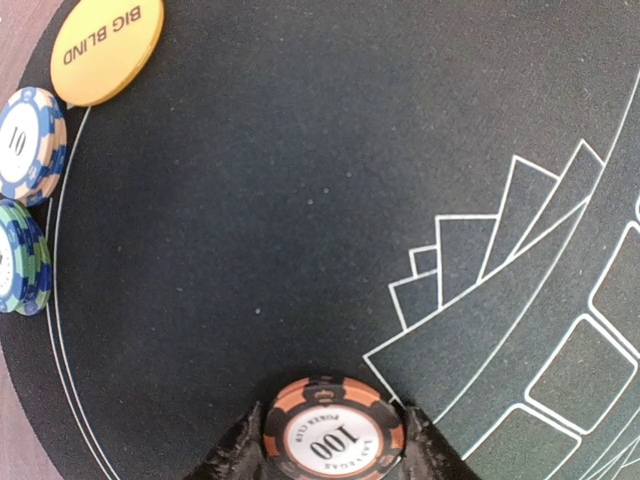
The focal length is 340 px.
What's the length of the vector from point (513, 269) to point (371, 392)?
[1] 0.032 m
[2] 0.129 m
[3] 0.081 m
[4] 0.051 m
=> 4
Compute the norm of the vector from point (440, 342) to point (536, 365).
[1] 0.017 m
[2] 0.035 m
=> 2
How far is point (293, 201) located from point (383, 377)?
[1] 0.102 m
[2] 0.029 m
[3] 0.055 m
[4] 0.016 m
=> 3
